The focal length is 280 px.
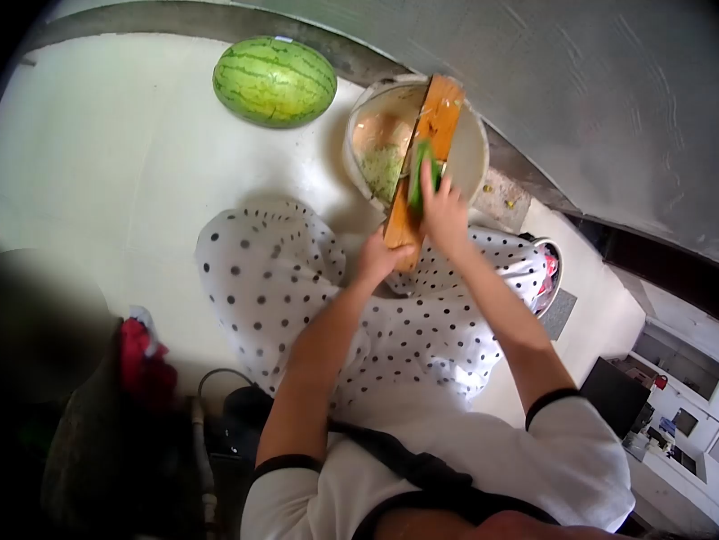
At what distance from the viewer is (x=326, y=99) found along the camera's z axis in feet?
1.593

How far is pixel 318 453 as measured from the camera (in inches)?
9.38

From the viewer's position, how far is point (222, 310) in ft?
1.007

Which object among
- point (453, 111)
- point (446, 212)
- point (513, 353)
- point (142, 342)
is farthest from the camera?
point (142, 342)

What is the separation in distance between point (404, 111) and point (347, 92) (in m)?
0.158

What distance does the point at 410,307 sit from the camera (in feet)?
1.566

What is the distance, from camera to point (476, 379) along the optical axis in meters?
0.472

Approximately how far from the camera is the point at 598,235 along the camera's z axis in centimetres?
108.1

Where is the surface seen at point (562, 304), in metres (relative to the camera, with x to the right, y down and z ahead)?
(1.069, 0.184, 1.163)

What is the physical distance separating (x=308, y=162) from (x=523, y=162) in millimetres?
592

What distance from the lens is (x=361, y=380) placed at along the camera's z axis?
0.414 m

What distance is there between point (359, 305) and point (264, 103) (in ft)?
1.374

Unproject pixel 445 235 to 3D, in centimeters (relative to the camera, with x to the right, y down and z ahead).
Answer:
(12.3, -5.1, 38.2)

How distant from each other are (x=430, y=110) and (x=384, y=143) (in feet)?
0.842

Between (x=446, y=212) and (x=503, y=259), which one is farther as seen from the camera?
(x=503, y=259)

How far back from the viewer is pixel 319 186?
68.1 centimetres

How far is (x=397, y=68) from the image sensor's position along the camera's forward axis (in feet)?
1.497

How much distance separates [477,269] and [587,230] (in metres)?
1.213

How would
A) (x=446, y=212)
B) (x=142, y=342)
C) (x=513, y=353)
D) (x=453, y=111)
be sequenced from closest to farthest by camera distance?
1. (x=513, y=353)
2. (x=446, y=212)
3. (x=453, y=111)
4. (x=142, y=342)

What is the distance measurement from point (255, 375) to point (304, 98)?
19.15 inches

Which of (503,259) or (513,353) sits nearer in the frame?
(513,353)

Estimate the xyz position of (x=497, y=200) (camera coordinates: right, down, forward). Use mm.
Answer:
(462, -236, 830)
